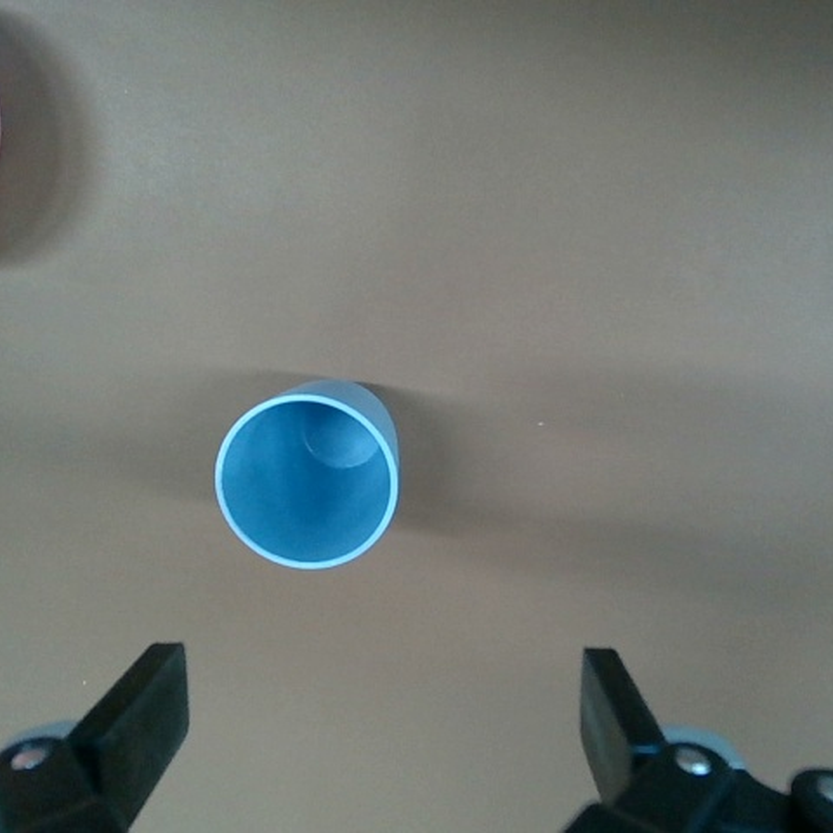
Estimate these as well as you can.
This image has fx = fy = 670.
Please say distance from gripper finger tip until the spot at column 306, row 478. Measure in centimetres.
The Euclidean distance from the gripper fingertips to the spot at column 306, row 478 is 22.0cm.
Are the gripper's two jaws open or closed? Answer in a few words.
They are open
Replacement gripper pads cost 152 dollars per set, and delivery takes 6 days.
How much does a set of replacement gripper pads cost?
A set of replacement gripper pads costs 152 dollars.
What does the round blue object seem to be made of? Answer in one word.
Plastic
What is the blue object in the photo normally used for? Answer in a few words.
Holding drinks
